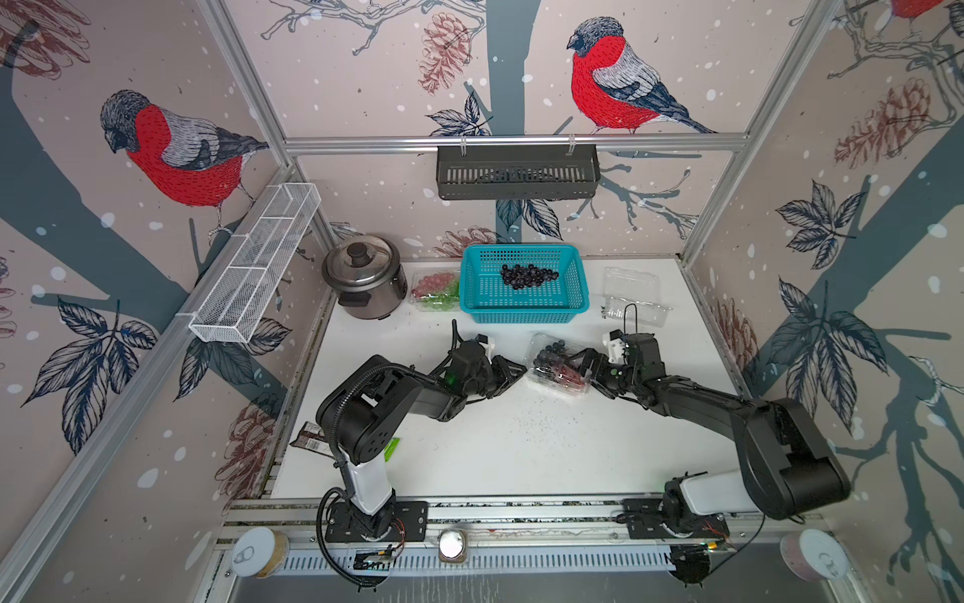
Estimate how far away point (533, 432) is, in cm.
87.4
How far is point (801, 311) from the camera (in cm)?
77.1
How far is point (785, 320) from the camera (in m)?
0.821
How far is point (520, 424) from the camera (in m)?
0.881
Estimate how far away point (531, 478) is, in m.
0.813
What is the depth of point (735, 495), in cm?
52.7
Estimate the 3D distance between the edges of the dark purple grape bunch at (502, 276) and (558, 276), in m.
0.180
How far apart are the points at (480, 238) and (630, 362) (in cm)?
65.8
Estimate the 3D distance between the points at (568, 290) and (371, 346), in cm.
61.7
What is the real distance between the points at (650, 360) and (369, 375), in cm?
53.9
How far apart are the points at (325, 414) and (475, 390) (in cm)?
35.7
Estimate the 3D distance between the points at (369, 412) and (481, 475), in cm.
41.8
